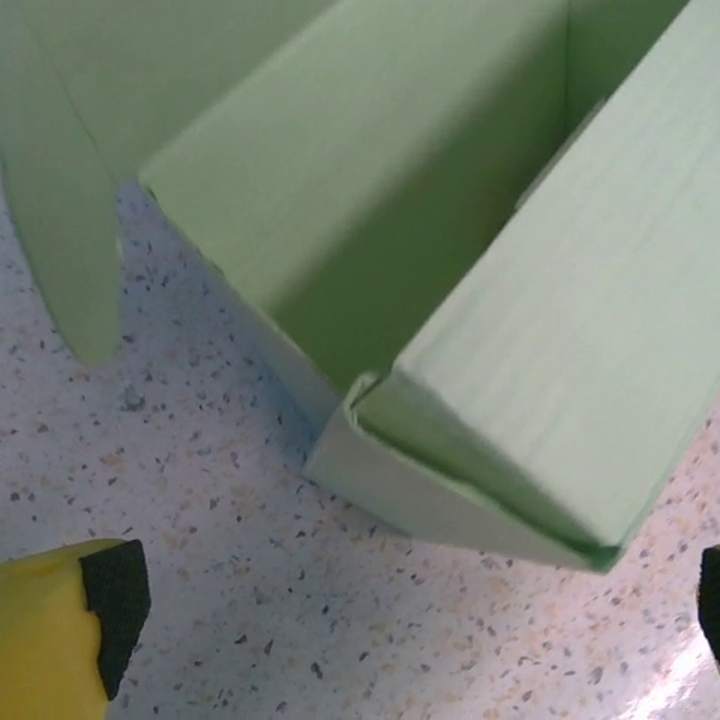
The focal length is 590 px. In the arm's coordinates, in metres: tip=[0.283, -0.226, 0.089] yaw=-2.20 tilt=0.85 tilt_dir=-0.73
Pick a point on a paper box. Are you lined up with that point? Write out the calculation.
Paper box: at (507, 371)
Spot straight below the gripper: (387, 580)
Error right in the picture ≈ 0.010 m
Error up in the picture ≈ 0.024 m
Picture right, in the arm's axes = (cos(yaw), sin(yaw)) = (cos(-2.20), sin(-2.20)) = (-0.589, -0.808)
Picture up, in the arm's axes = (-sin(yaw), cos(yaw)) = (0.808, -0.589)
Move = error right * picture right + error up * picture up = 0.010 * (-0.589, -0.808) + 0.024 * (0.808, -0.589) = (0.014, -0.022) m
Target = tip + move = (0.283, -0.226) + (0.014, -0.022) = (0.297, -0.248) m
Distance to move = sqrt(0.014^2 + (-0.022)^2) = 0.026 m
Lined up (within 0.02 m)? 0.026 >= 0.02, so no
